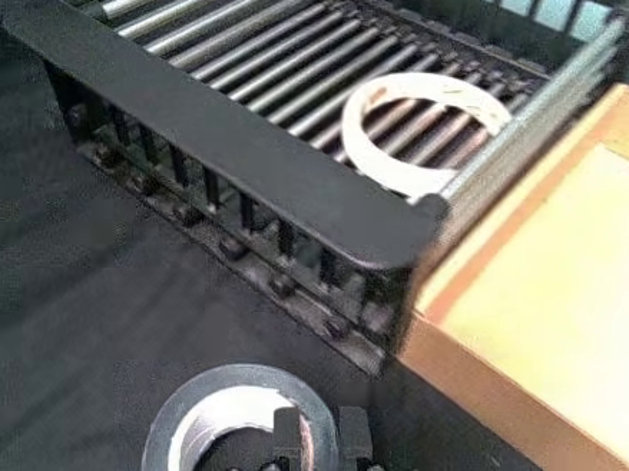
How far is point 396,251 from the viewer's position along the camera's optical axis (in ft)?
0.538

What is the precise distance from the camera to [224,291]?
0.259 m

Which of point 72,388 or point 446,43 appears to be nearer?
point 72,388

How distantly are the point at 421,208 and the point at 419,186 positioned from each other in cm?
9.8

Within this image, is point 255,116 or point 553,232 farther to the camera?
point 553,232

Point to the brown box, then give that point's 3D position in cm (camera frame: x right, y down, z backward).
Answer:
(612, 317), at (13.5, 3.7, -25.6)

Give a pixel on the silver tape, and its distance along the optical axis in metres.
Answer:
[214,454], 0.207 metres

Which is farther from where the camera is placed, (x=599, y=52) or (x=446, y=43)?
(x=446, y=43)

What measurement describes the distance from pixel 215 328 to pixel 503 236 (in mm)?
140

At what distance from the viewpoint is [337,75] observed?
354 mm

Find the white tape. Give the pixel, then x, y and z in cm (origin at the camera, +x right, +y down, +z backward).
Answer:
[426,129], at (6.4, -6.1, -32.9)

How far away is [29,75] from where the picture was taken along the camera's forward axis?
0.368 m

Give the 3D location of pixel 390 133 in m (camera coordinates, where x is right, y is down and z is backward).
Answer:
(0.044, -0.059, -0.330)

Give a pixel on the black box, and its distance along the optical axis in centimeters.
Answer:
(212, 145), 19.3 centimeters

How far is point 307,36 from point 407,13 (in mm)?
72

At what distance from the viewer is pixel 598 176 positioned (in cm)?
32.0

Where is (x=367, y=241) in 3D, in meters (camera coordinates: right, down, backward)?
(0.015, 0.002, -0.166)

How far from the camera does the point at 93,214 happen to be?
0.943 ft

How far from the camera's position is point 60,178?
30.4 cm

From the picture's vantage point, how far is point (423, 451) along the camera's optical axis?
0.696 ft

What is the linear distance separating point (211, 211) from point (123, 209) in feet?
0.190
